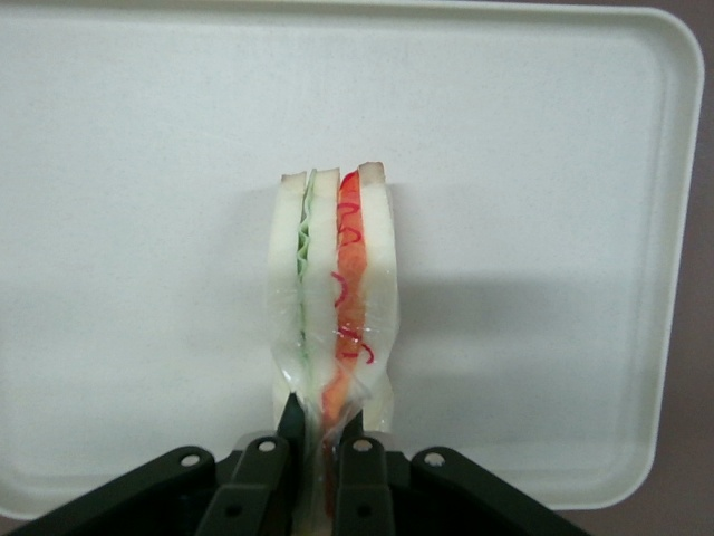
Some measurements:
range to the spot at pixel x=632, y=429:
24.9 centimeters
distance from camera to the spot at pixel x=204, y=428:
24.0 centimeters
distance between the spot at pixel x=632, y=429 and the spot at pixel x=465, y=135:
19.3 centimeters
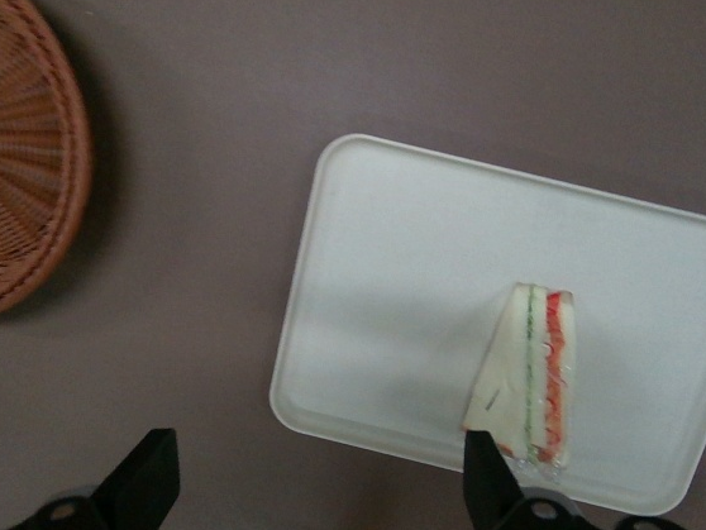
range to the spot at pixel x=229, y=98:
40.8 centimeters
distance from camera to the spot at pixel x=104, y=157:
42.2 centimeters
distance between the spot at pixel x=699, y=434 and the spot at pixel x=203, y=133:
49.5 centimeters
